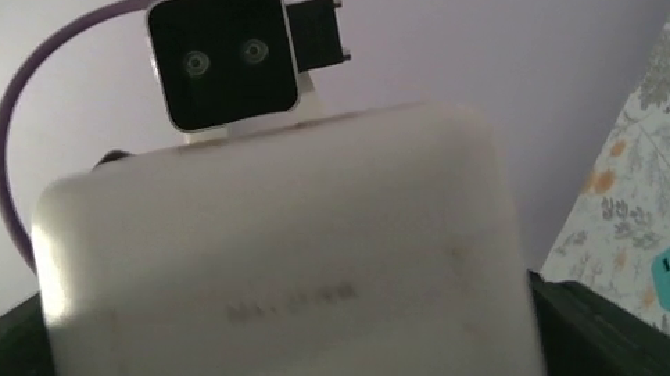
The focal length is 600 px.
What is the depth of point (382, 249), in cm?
7.6
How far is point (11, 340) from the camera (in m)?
0.075
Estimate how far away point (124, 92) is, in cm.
70.7
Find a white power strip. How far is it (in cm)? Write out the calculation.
Location: (279, 268)
Endpoints: (48, 329), (522, 263)
Span in pixels = √((522 - 48)² + (329 - 263)²) = 479 px
Physical span ≈ 6.2 cm
Distance = focal length × physical span / span in pixels = 600 × 6.2 / 479 = 7.8 cm
